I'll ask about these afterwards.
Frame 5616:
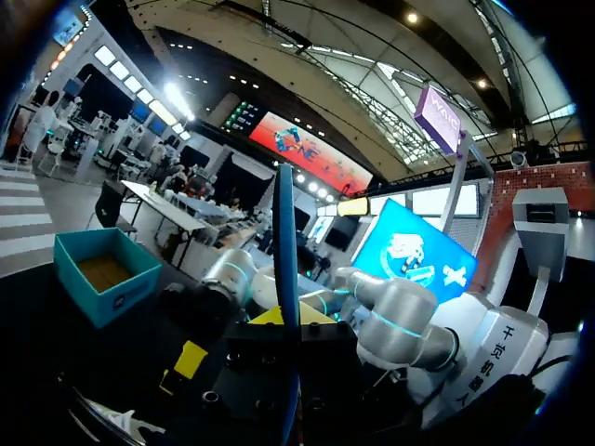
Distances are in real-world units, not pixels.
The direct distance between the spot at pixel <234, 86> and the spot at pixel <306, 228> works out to 5.52 m.
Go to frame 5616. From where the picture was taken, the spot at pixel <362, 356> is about 0.30 m away.
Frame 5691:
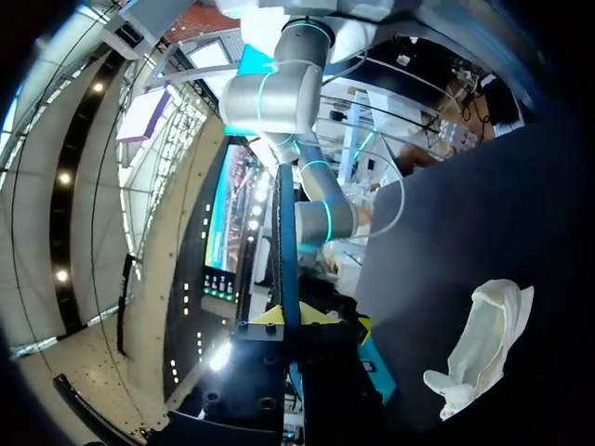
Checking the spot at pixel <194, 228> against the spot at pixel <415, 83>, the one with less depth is the spot at pixel <415, 83>.
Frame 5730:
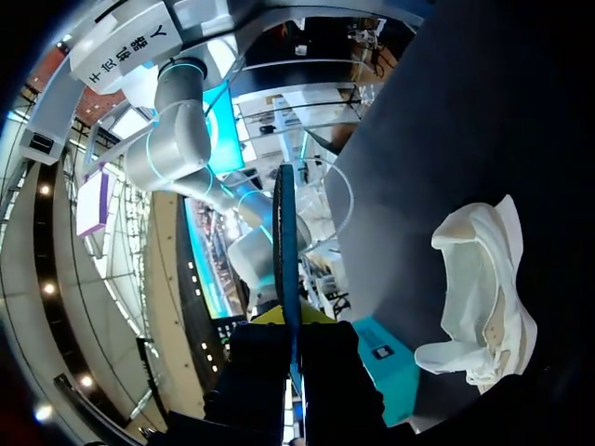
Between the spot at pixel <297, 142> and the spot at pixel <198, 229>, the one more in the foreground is the spot at pixel <297, 142>.
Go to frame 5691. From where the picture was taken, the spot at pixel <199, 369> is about 4.87 m away.
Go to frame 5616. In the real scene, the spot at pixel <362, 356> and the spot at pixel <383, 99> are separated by 6.21 m, point to point.
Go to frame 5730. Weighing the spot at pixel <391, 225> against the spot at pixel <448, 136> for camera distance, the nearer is the spot at pixel <448, 136>.
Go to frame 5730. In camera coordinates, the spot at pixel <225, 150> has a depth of 1.24 m.
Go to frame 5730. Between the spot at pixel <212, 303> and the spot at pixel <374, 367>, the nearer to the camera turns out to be the spot at pixel <374, 367>.
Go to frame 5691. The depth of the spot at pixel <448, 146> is 1.22 m.
